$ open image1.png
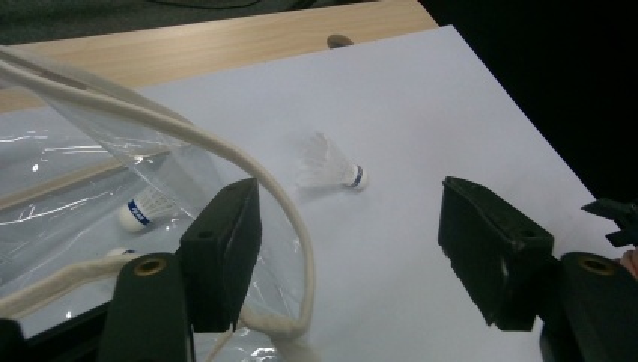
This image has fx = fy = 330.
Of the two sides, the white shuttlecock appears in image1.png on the left.
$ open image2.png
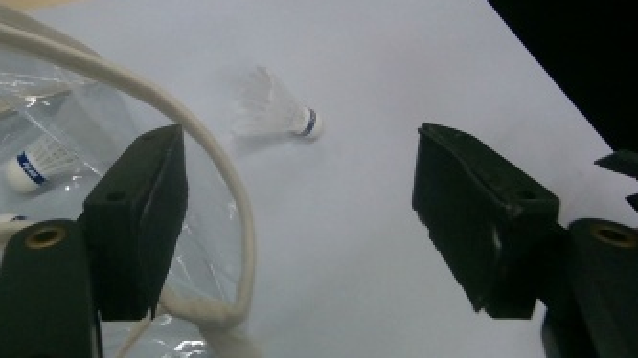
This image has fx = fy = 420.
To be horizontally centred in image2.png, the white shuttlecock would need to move right.
